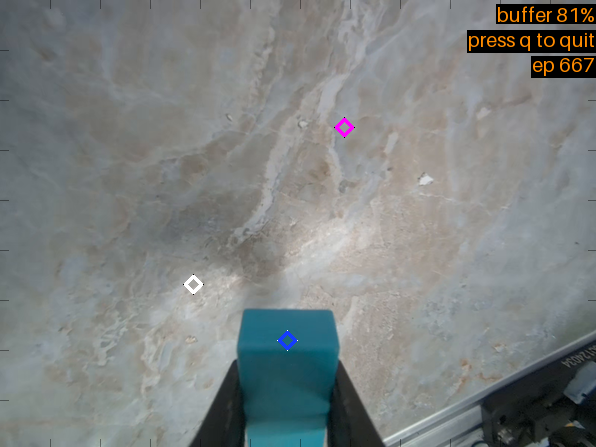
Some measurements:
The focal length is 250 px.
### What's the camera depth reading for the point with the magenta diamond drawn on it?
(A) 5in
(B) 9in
A

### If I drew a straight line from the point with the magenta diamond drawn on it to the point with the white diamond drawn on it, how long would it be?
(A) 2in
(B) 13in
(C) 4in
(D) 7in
C

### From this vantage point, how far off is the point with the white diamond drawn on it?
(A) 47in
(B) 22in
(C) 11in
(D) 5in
D

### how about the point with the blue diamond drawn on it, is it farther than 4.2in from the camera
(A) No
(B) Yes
A

